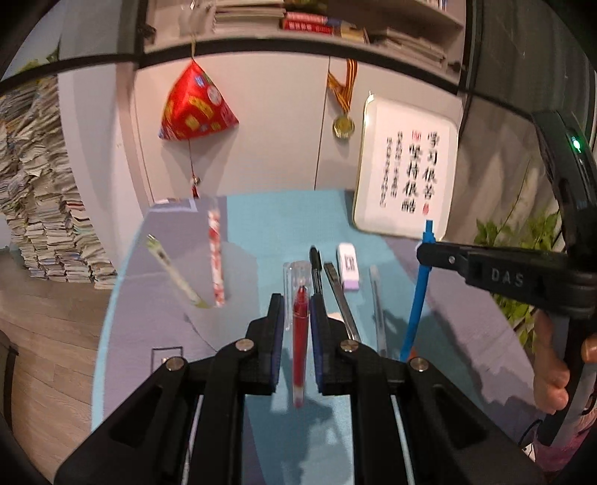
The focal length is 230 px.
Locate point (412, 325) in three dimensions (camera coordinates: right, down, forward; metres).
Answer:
(0.104, 0.075, 0.182)

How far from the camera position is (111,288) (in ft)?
2.573

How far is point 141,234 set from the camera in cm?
33.5

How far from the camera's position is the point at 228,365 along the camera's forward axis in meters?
0.065

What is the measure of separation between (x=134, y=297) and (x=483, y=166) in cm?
105.3

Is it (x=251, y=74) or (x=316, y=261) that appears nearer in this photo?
(x=316, y=261)

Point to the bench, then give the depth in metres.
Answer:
(284, 224), 0.387 metres

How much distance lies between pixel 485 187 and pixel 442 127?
0.517 m

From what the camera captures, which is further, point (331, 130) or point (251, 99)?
point (331, 130)

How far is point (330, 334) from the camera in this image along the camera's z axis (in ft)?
0.285

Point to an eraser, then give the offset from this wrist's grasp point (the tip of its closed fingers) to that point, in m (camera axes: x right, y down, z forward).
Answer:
[349, 267], offset (0.067, -0.003, 0.171)

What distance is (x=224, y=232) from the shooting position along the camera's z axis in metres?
0.358

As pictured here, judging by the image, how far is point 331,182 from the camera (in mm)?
706

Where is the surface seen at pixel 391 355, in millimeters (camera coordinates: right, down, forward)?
(103, 127, 221)

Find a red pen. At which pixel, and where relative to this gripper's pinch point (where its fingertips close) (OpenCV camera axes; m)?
[299, 336], offset (0.000, 0.019, -0.005)

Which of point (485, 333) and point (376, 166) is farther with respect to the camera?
point (376, 166)

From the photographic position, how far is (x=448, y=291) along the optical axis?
296mm

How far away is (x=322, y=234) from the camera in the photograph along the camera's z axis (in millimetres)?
375

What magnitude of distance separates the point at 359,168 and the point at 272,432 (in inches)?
15.03

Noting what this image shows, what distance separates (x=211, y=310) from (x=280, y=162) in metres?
0.496
